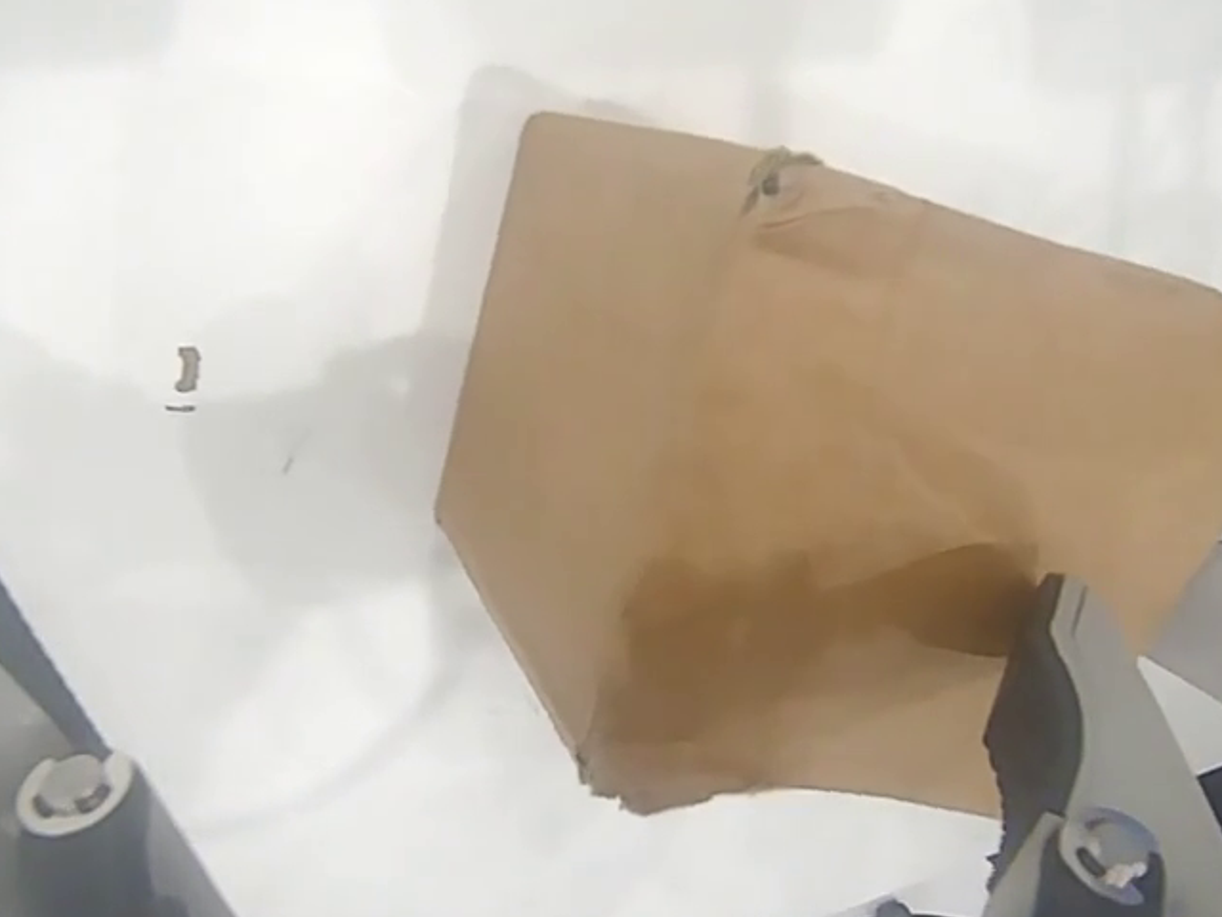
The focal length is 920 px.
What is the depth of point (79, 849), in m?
0.073
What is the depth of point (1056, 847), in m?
0.081
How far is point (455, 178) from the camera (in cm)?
15.8
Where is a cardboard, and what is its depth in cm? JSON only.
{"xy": [779, 425], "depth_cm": 10.1}
